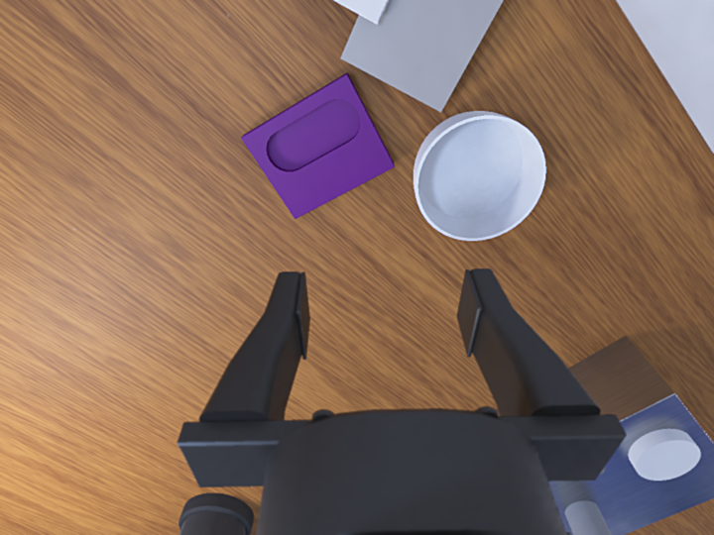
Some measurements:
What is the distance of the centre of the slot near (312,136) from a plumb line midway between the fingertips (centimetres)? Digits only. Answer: 4.5
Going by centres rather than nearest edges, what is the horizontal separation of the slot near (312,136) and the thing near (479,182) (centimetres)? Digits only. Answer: 12.1
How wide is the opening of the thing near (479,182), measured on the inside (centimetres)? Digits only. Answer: 8.6
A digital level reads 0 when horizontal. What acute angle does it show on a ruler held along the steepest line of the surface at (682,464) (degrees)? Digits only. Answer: 0
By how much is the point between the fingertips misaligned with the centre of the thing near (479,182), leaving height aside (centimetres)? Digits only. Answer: 7.6
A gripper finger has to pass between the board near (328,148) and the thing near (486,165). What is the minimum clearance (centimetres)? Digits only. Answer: 1.4
